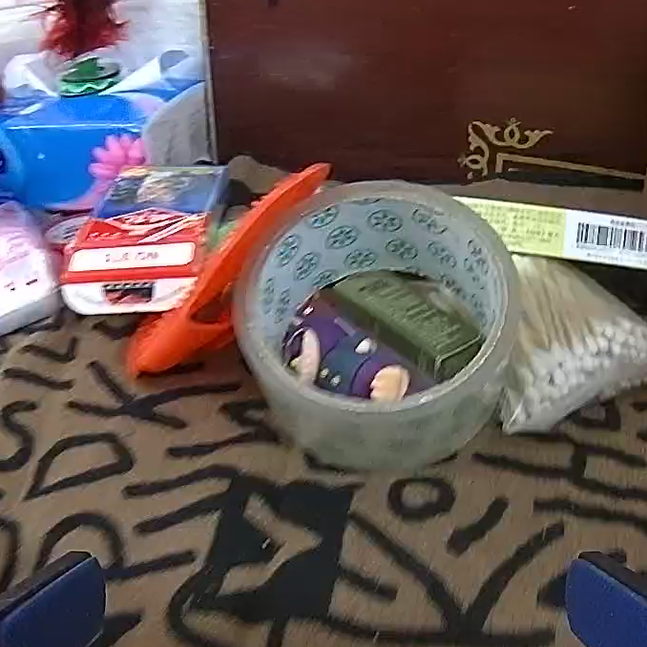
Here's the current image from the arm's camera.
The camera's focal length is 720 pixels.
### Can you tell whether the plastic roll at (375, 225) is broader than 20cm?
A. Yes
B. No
B. No

